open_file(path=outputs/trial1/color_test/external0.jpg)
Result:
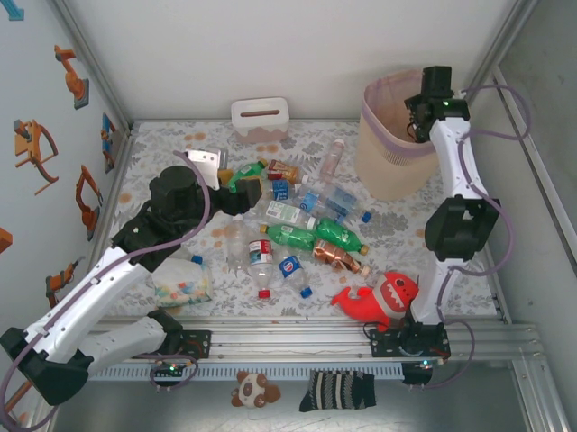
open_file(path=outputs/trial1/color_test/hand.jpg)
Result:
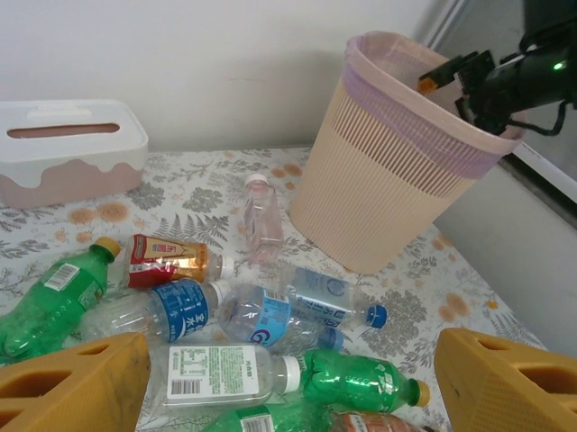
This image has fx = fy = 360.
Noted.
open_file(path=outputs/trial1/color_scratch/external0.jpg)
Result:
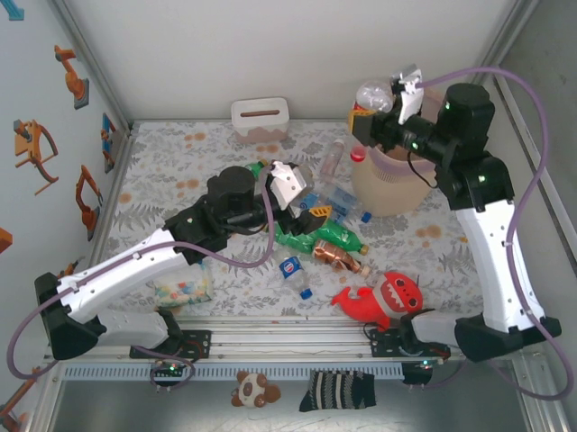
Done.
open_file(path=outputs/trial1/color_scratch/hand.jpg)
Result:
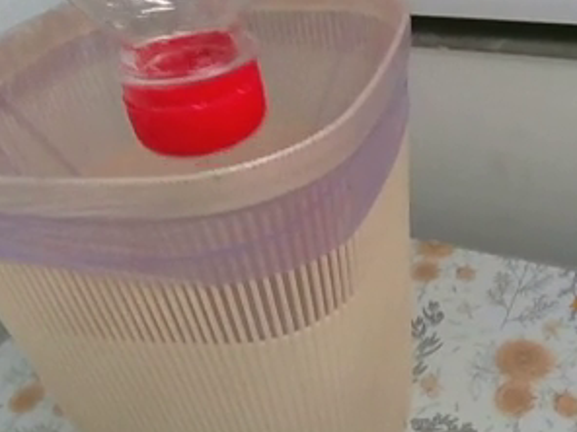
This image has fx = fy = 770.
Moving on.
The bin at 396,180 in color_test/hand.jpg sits 18.2 inches from the camera.
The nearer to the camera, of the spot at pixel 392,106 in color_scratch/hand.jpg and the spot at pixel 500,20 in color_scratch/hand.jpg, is the spot at pixel 392,106 in color_scratch/hand.jpg.
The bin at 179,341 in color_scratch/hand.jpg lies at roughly 14.7 inches from the camera.
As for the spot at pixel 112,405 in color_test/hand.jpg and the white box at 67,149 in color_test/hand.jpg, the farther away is the white box at 67,149 in color_test/hand.jpg.
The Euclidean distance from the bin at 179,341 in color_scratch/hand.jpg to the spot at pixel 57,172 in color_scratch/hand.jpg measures 7.6 inches.
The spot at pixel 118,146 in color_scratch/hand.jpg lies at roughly 22.1 inches from the camera.
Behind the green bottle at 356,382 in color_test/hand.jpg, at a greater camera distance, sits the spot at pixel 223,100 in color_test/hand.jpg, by 11.1 inches.
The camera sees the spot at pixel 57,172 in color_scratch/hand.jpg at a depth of 20.3 inches.
